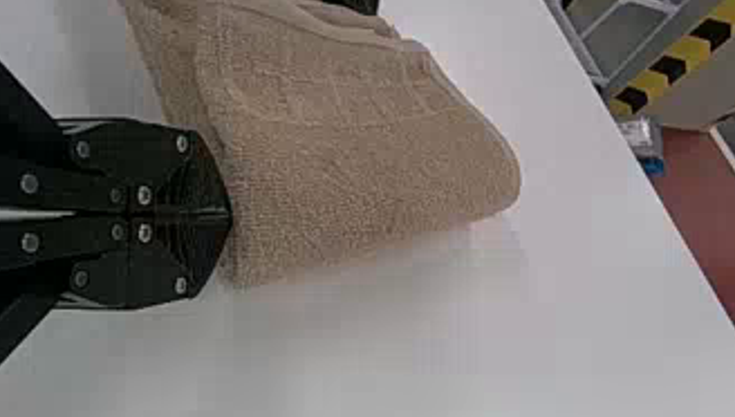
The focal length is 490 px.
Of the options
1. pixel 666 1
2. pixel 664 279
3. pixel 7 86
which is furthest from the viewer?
pixel 666 1

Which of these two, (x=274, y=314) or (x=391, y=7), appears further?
(x=391, y=7)

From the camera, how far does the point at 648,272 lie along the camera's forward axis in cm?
36.1

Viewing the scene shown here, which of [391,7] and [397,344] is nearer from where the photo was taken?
[397,344]

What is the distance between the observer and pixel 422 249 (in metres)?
0.287

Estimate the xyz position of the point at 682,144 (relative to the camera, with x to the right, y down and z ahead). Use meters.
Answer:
(1.583, -0.321, 2.351)

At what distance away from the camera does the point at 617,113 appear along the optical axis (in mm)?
2157

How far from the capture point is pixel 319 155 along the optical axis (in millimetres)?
238

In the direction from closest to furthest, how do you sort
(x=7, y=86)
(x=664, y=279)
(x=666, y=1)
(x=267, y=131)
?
(x=7, y=86)
(x=267, y=131)
(x=664, y=279)
(x=666, y=1)

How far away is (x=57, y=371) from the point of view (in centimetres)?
18.8

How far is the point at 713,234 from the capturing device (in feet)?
6.704

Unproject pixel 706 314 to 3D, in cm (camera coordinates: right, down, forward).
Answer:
(26.5, 8.3, 36.3)

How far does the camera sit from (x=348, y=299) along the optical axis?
0.250 m

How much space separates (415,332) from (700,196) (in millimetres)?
2441

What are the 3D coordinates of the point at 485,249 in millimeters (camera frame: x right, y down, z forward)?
(75, 26, 307)

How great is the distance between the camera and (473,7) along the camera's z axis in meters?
0.457

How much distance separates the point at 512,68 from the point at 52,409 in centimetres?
40.2

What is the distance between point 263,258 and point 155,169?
2.54 inches

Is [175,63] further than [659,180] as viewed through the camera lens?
No

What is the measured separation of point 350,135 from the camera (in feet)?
0.831

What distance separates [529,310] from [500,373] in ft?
0.164

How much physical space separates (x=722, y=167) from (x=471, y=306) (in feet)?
9.220

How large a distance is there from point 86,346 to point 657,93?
2.330 metres
